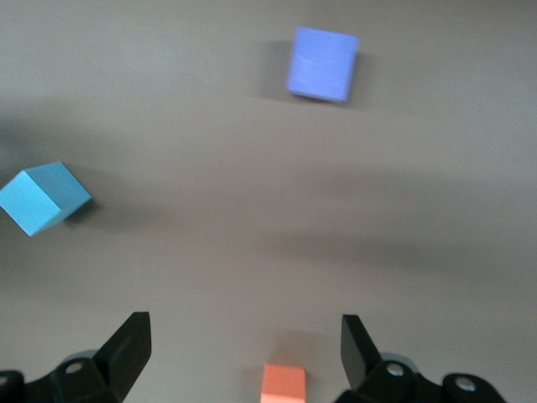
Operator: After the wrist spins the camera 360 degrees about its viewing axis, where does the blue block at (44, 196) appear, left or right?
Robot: left
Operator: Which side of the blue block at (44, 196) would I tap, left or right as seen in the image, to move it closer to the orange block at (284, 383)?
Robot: left
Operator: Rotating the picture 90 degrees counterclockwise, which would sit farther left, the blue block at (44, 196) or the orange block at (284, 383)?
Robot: the blue block
